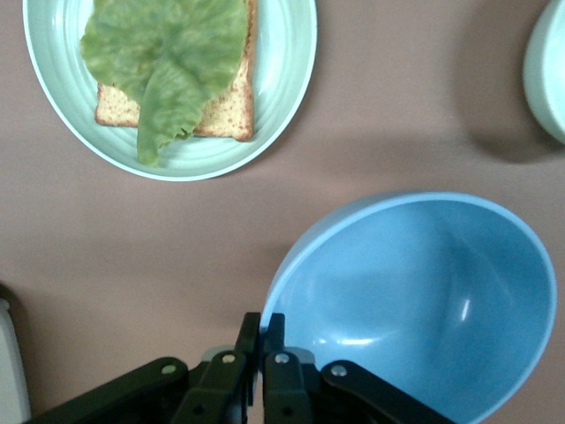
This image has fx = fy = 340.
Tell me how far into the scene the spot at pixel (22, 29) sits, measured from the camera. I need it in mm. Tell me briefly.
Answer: Roughly 257mm.
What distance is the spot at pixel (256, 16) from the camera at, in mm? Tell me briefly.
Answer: The spot at pixel (256, 16) sits about 232mm away.
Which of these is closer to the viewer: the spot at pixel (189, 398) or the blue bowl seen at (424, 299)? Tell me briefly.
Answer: Looks like the spot at pixel (189, 398).
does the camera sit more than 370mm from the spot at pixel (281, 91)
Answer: No
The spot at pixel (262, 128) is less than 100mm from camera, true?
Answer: No
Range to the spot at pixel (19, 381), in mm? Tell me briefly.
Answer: The spot at pixel (19, 381) sits about 315mm away.
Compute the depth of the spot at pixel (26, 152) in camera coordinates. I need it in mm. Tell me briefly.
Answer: 280mm, roughly.
